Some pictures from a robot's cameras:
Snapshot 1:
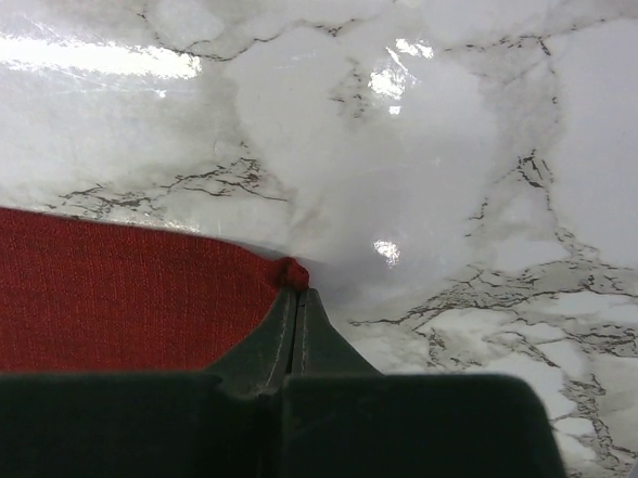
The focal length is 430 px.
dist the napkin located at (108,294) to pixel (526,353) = 15.9 centimetres
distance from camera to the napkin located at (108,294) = 15.5 centimetres
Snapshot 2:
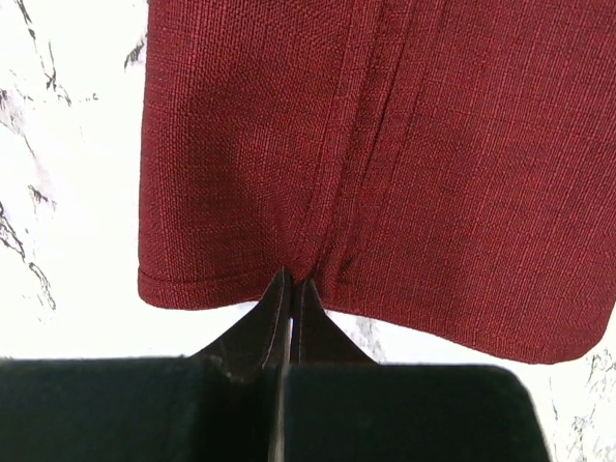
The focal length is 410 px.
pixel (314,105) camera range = 13.2 centimetres
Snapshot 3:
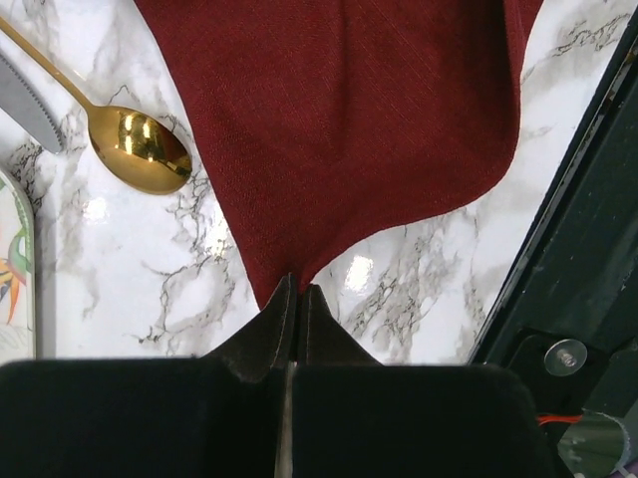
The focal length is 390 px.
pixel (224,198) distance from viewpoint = 21.2 centimetres
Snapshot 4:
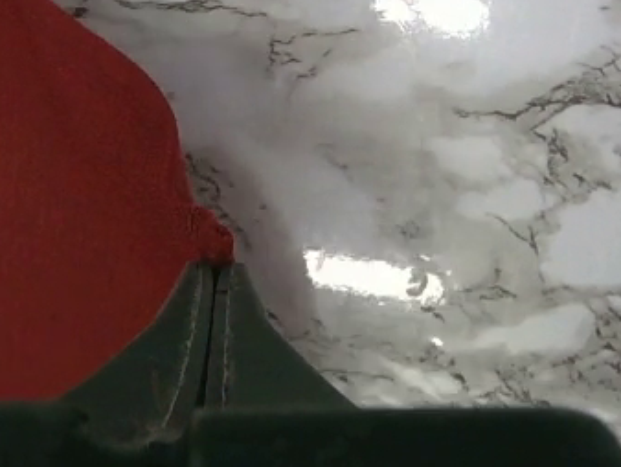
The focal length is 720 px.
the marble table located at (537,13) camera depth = 22.0 centimetres
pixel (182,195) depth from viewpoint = 23.6 centimetres
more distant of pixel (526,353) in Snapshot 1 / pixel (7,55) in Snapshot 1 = pixel (526,353) in Snapshot 1
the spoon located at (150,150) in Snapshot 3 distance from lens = 21.0 centimetres
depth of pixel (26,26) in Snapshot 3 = 19.6 centimetres
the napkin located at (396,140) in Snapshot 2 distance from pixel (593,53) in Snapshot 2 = 6.6 centimetres
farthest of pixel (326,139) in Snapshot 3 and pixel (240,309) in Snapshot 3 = pixel (240,309) in Snapshot 3
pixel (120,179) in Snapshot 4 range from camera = 23.5 centimetres
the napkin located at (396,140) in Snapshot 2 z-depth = 13.7 centimetres
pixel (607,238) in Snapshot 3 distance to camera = 24.6 centimetres
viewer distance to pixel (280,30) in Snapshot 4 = 22.3 centimetres
